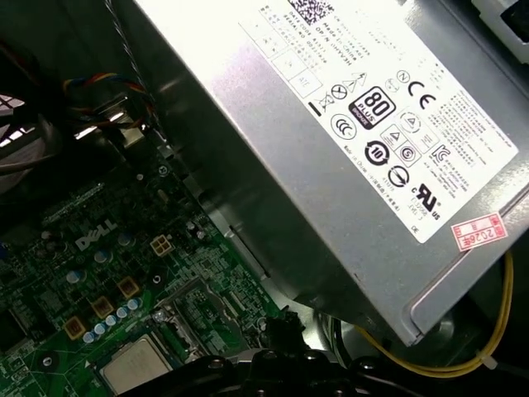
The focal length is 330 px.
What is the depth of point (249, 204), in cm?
12.9
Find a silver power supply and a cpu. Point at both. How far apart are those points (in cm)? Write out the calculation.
Silver power supply: at (347, 141), depth: about 8.5 cm
Cpu: at (136, 364), depth: about 18.9 cm
Gap across the image: about 14.7 cm
Depth gap = 18.9 - 8.5 = 10.4 cm
Total distance = sqrt(gap across the image^2 + depth gap^2) = sqrt(14.7^2 + 10.4^2) = 18.0 cm
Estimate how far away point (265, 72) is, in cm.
8.7
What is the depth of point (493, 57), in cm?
9.7
